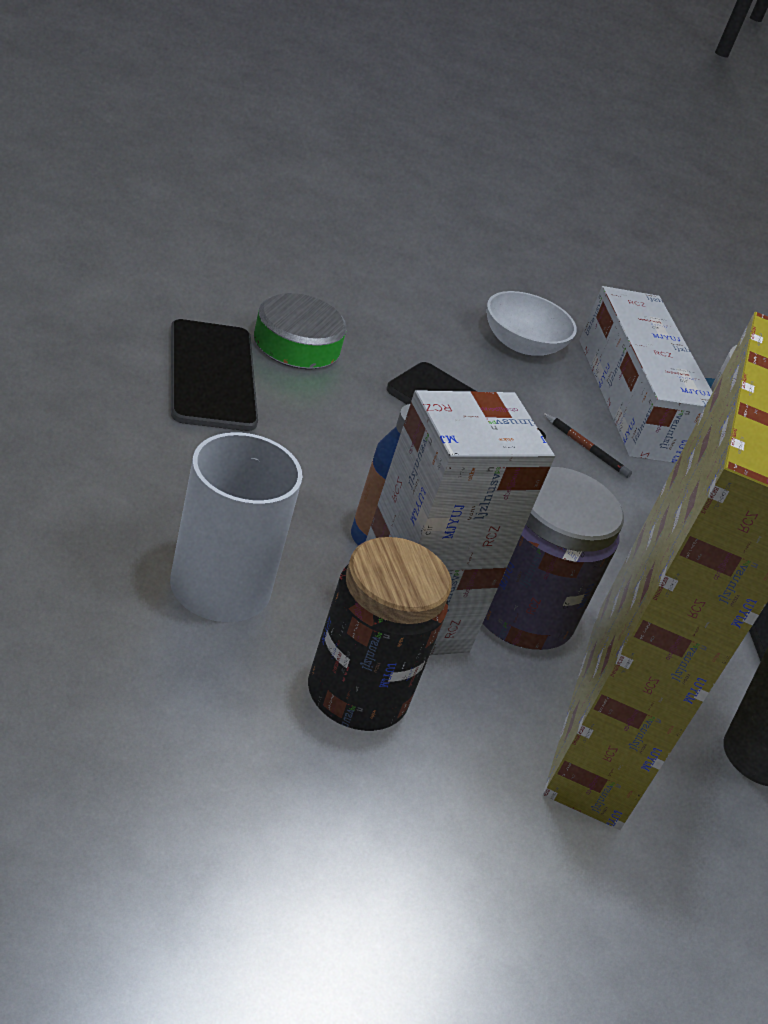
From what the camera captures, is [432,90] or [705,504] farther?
[432,90]

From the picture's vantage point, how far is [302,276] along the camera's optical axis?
4.084 feet

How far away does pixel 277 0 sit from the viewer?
6.224 feet

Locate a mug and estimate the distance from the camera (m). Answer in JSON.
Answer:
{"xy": [234, 529], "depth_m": 0.786}

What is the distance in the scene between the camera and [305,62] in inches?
67.71

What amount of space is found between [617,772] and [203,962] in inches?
11.23

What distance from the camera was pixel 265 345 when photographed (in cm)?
110.5

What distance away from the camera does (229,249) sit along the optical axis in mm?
1249

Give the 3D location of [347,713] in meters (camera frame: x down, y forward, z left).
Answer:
(0.134, 0.783, 0.024)

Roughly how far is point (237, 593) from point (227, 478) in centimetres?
8.4

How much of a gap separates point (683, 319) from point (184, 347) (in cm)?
62.8

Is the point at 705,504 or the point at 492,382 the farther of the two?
the point at 492,382

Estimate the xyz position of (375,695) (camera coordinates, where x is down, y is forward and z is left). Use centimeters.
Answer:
(11.9, 76.9, 0.6)

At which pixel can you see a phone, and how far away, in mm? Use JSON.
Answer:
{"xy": [212, 376], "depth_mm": 1052}

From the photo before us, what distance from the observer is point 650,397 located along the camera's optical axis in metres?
1.110

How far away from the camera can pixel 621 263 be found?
57.84 inches

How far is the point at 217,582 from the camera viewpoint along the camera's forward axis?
0.818 m

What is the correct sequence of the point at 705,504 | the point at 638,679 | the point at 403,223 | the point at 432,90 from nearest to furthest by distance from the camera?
the point at 705,504 < the point at 638,679 < the point at 403,223 < the point at 432,90

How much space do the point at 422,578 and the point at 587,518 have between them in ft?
0.522
